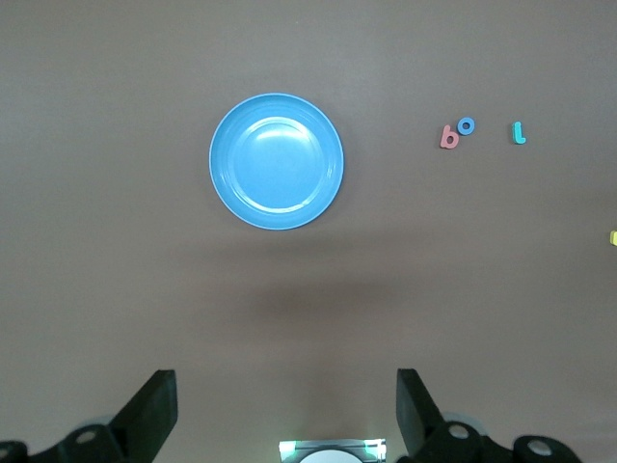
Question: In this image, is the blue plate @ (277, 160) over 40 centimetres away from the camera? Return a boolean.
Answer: True

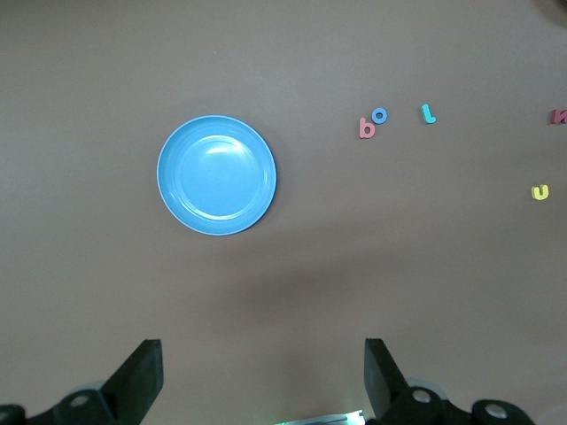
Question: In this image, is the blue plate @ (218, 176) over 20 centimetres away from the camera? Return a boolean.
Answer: True

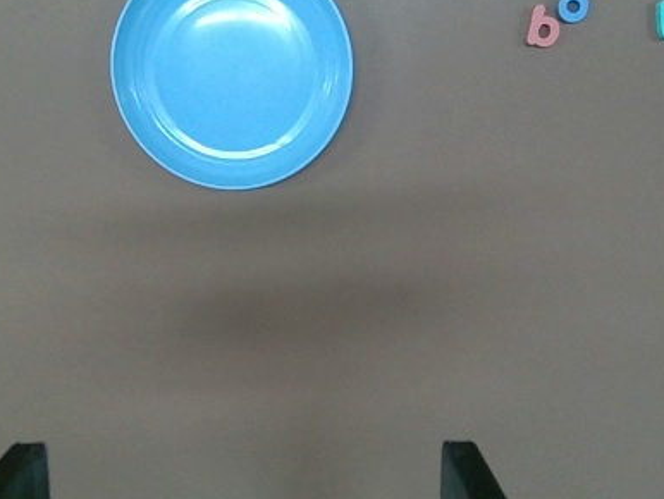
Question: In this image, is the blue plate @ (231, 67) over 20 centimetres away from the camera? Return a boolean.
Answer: True

